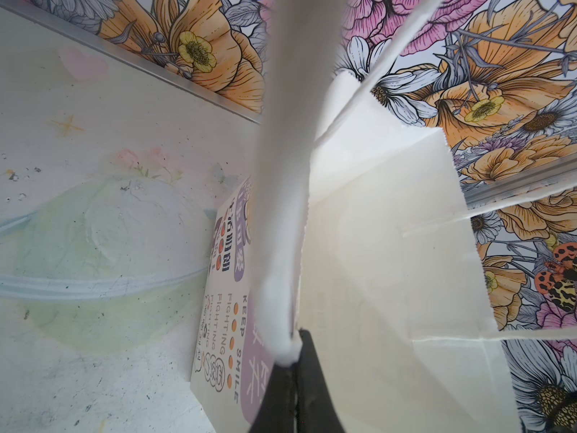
Q: depth check: pixel (x=158, y=325) vs pixel (x=518, y=298), which is farther
A: Farther: pixel (x=518, y=298)
Q: Which is nearer in depth, pixel (x=18, y=40) or pixel (x=47, y=413)?
A: Pixel (x=47, y=413) is in front.
Q: whether pixel (x=131, y=380) is farther from the viewer than pixel (x=210, y=254)
(yes/no)
A: no
Q: Range to pixel (x=212, y=39) (millimeters)?
A: About 369 mm from the camera.
Q: dist pixel (x=131, y=380) to pixel (x=18, y=40) (millimeters)?
A: Around 403 mm, point to point.
